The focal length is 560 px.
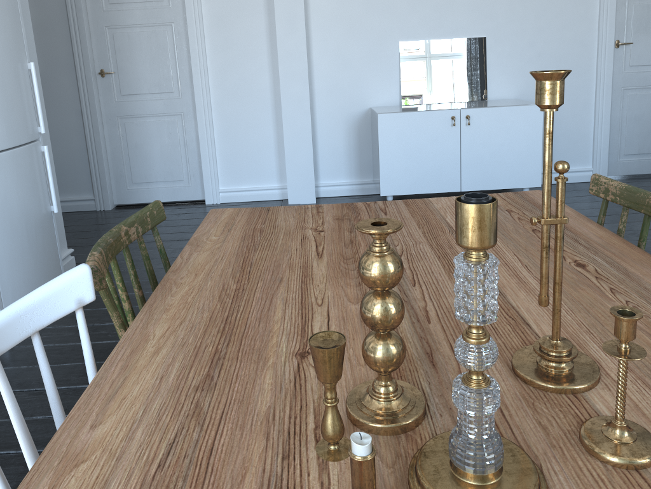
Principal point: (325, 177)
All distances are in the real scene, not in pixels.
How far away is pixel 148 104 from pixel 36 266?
6.88 ft

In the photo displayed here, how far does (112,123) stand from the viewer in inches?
182

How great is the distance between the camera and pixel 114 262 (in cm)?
119

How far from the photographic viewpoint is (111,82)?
456cm

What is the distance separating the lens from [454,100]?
4.54m

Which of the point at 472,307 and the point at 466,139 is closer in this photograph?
the point at 472,307

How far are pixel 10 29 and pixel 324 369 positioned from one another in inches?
107

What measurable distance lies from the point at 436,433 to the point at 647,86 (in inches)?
191

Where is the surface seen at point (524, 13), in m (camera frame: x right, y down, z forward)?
(1.59, -1.31, 4.45)

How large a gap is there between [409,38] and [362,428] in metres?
4.11

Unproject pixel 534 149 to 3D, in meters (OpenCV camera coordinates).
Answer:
(1.54, -0.21, 4.12)

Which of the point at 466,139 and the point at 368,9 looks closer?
the point at 466,139

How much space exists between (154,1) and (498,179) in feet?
9.87

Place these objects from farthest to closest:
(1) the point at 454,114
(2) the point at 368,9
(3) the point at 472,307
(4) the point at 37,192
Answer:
(2) the point at 368,9, (1) the point at 454,114, (4) the point at 37,192, (3) the point at 472,307

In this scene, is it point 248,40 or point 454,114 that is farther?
point 248,40

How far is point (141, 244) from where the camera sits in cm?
132

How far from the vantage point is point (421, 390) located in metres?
0.75

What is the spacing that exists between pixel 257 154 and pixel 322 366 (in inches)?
162

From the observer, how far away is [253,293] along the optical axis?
108cm

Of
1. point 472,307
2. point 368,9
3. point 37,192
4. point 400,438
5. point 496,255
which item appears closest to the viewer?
point 472,307

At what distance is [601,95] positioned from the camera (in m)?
4.57

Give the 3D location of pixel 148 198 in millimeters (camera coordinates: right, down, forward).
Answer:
(-1509, 181, 4772)

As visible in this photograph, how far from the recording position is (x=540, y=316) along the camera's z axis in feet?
3.05
